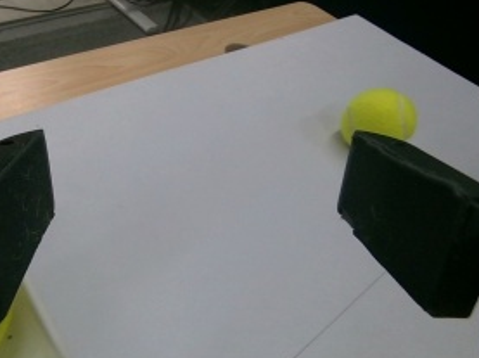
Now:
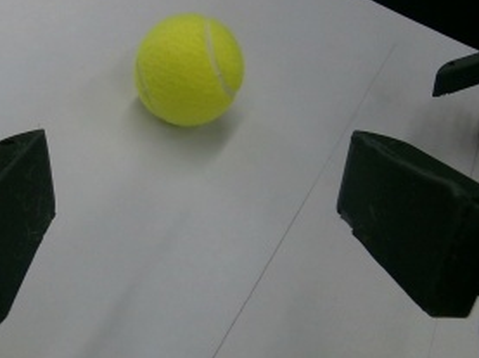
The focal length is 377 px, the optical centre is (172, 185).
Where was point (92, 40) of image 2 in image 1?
[305, 94]
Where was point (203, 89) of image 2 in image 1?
[391, 131]
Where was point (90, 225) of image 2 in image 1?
[310, 191]
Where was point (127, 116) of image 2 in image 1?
[328, 141]
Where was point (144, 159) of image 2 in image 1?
[340, 167]
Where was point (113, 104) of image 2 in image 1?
[320, 133]
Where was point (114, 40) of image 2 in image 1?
[319, 97]
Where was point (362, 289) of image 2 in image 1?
out of view
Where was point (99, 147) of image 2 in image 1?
[313, 154]
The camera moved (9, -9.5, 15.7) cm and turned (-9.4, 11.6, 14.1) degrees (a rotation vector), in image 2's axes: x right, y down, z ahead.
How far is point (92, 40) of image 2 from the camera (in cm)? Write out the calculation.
Match in image 1: (305, 94)
Lens distortion: small
With the camera's turn undone = (305, 94) rotated by (9.4, -11.6, -14.1) degrees = (196, 10)
Parallax in x = 196 - 92 = 104 px
Pixels from centre = 196 - 172 = 24 px
Depth = (focal length * move right - pixels from centre * move ahead) / parallax = (377 * 9 - 24 * 15.7) / 104 = (3393 - 376.8) / 104 = 3016.2 / 104 = 29.0 cm
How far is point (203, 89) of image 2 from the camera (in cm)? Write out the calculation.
Match in image 1: (391, 131)
Lens distortion: small
With the camera's turn undone = (391, 131) rotated by (9.4, -11.6, -14.1) degrees = (281, 32)
Parallax in x = 281 - 203 = 78 px
Pixels from centre = 281 - 172 = 109 px
Depth = (focal length * move right - pixels from centre * move ahead) / parallax = (377 * 9 - 109 * 15.7) / 78 = (3393 - 1711.3) / 78 = 1681.7 / 78 = 21.6 cm
